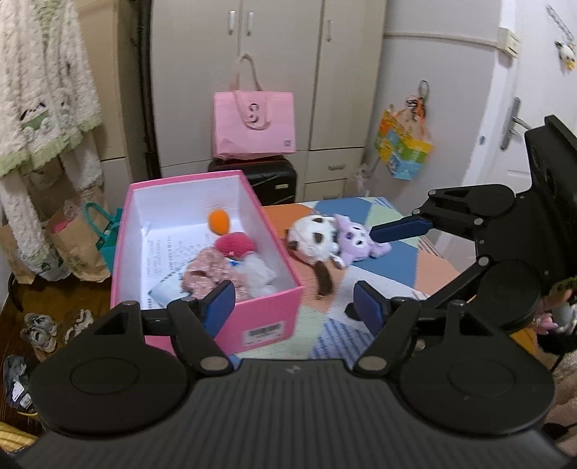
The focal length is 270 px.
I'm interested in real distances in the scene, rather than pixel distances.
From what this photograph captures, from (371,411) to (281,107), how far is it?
1.070 meters

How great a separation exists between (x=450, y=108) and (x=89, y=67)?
137.9 cm

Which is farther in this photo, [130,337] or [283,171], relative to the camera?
[283,171]

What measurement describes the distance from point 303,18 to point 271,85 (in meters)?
0.332

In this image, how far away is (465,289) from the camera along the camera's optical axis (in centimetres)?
12.6

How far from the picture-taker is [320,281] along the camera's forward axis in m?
0.412

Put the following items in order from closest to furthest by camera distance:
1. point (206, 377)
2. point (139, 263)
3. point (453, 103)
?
point (206, 377), point (139, 263), point (453, 103)

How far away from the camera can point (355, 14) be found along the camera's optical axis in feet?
3.015

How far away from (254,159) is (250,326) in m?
0.878

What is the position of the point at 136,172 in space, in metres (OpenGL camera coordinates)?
(-0.751, 0.243, -1.135)

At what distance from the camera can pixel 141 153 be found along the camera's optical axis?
1154 millimetres

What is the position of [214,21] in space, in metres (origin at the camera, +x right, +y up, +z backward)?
(-0.287, 0.756, -0.770)

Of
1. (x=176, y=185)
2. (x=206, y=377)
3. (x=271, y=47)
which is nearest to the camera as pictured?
(x=206, y=377)

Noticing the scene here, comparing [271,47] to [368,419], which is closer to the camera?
[368,419]

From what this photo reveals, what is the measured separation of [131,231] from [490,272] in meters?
0.440

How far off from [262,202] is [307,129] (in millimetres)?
428

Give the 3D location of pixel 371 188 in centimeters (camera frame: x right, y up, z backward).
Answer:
(43.6, 18.4, -140.8)

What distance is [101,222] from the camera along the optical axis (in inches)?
36.40

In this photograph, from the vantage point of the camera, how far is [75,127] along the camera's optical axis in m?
0.708

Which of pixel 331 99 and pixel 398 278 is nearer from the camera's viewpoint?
pixel 398 278

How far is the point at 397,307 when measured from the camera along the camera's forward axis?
0.102 metres

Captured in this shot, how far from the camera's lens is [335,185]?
147.4 cm

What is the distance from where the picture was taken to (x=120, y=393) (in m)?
0.041
